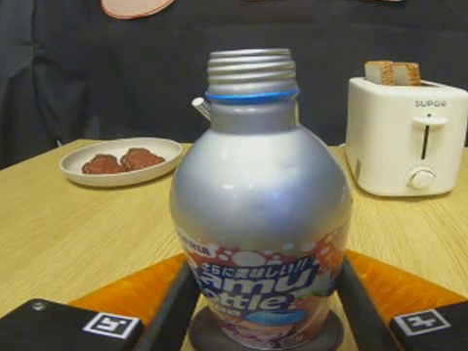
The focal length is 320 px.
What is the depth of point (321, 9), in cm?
67.9
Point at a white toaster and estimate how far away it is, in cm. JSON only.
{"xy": [407, 118], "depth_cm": 35.6}
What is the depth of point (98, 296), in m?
0.097
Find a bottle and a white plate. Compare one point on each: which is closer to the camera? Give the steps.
Bottle: pixel (260, 184), depth ≈ 9.4 cm
White plate: pixel (164, 148), depth ≈ 58.9 cm
Compare the depths: 9.4 < 58.9
Closer: bottle
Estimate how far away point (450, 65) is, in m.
0.631
